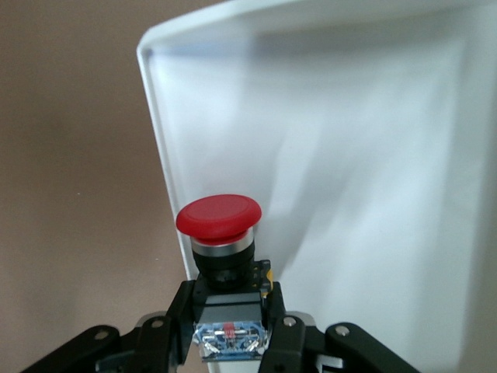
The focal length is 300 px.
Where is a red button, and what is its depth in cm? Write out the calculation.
Location: (218, 219)
Opposite edges: (176, 225), (261, 214)
Apparent size = sqrt((261 - 176)^2 + (225 - 214)^2) = 86 px
Physical size ≈ 4.0 cm
Distance from the camera = focal length * physical size / apparent size = 300 * 4.0 / 86 = 14.0 cm
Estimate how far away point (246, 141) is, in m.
0.229
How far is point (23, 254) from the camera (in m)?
0.333
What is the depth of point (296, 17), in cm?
20.2
